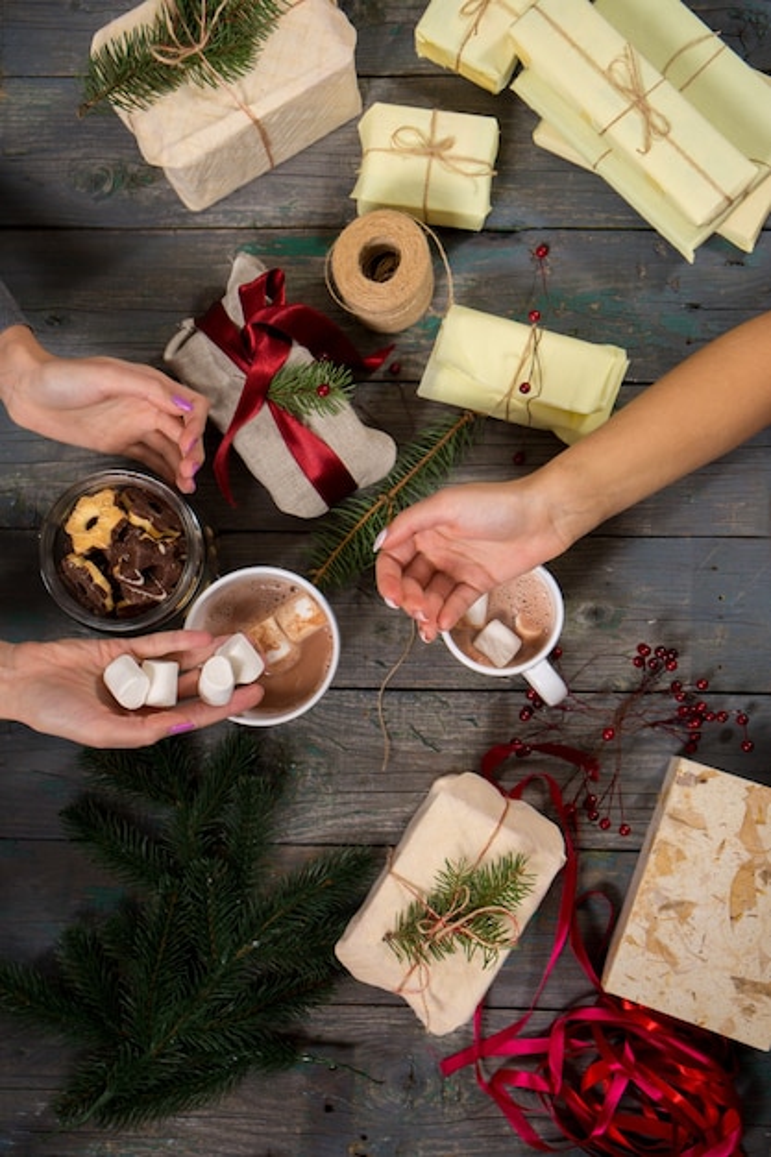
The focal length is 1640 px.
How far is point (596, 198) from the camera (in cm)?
111.5
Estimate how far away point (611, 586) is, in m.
1.110
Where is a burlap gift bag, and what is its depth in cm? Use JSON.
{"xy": [248, 407], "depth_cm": 104.0}
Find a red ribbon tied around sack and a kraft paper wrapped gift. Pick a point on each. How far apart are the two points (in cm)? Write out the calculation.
Red ribbon tied around sack: at (269, 361), depth ≈ 104.2 cm
Kraft paper wrapped gift: at (416, 871), depth ≈ 104.8 cm
Difference across the image ≈ 33.8 cm
Depth difference = 104.8 − 104.2 = 0.6 cm
Total distance = √(difference across the image² + depth difference²) = √(33.8² + 0.6²) = 33.8 cm
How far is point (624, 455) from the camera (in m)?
0.983
